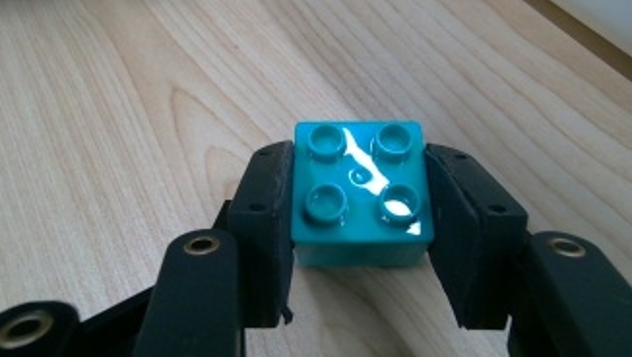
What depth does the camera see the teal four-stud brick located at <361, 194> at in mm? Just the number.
92
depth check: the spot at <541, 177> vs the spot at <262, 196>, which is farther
spot at <541, 177>
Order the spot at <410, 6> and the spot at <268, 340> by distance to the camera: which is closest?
spot at <268, 340>
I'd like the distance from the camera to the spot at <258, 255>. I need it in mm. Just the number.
76
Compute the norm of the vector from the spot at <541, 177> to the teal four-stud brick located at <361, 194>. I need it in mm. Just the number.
61
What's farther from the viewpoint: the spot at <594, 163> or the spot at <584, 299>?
spot at <594, 163>
